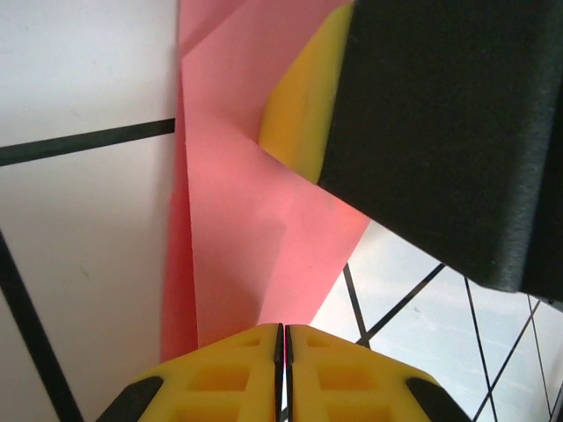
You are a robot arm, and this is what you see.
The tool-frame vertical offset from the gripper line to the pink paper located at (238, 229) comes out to 20 mm up.
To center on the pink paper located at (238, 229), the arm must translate left.
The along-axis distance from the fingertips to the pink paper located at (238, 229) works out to 25 mm.
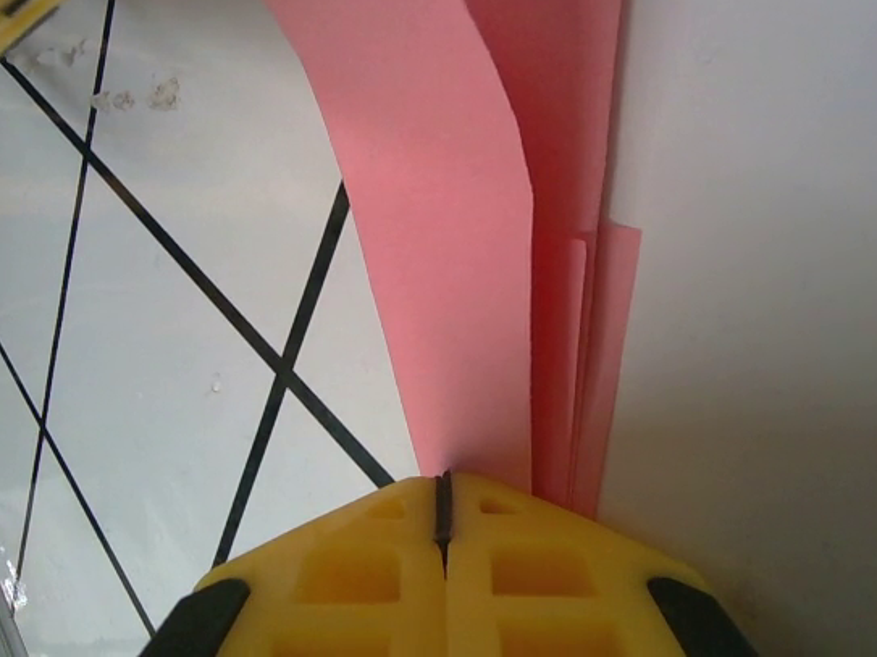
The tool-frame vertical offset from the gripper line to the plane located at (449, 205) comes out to 41 mm up.
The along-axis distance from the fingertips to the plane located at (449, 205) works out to 18 mm.
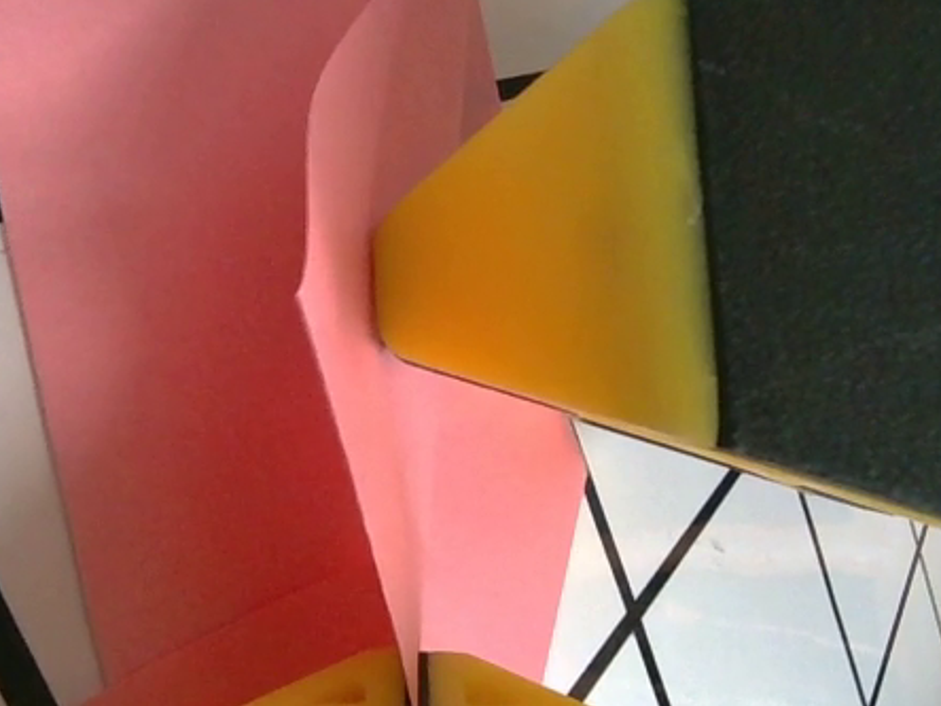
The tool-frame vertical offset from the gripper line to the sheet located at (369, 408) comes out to 32 mm up.
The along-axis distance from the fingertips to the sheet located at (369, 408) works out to 7 mm.
